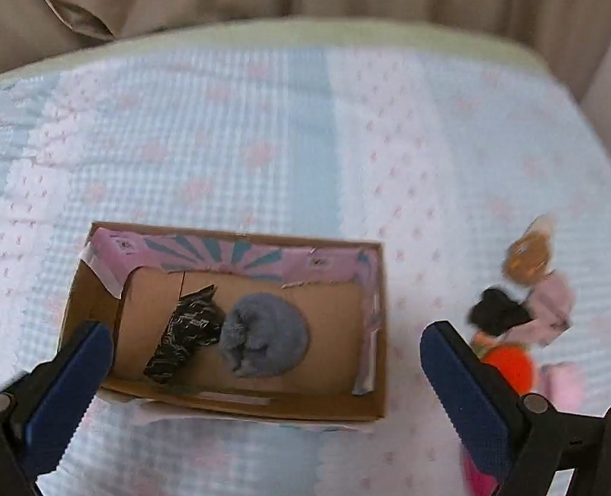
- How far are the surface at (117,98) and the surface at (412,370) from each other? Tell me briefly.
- Approximately 64.0 centimetres.
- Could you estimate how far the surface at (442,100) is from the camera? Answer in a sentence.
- It's 54.6 centimetres away.
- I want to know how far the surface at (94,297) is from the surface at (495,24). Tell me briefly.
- Just about 98.3 centimetres.
